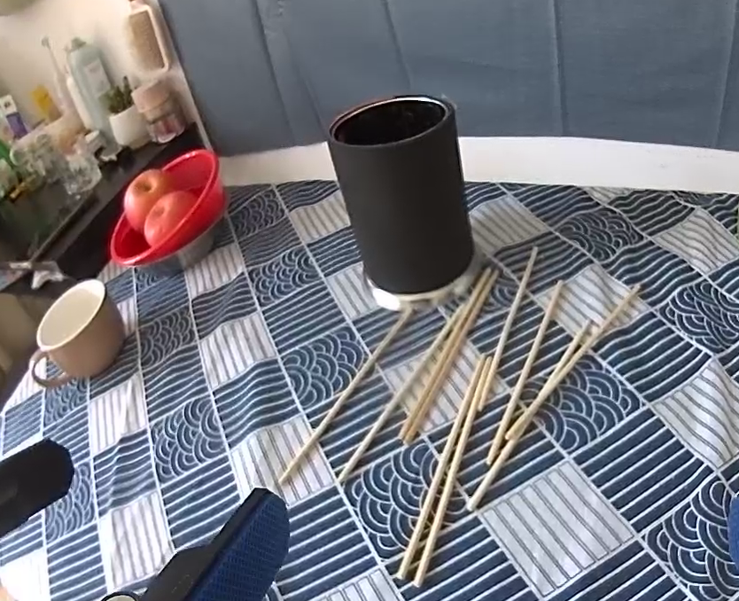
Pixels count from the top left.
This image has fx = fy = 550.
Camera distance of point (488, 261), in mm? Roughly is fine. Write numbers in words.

Five hundred twenty-three millimetres.

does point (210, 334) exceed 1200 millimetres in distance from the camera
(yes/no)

No.

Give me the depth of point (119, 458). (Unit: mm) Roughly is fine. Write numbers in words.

Four hundred sixty-two millimetres.

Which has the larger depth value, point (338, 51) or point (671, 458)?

Point (338, 51).

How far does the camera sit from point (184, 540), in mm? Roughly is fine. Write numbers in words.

Three hundred eighty-three millimetres.

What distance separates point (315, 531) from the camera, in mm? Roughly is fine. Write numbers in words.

Three hundred sixty-two millimetres.

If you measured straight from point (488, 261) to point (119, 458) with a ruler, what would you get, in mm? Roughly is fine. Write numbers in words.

Four hundred four millimetres.

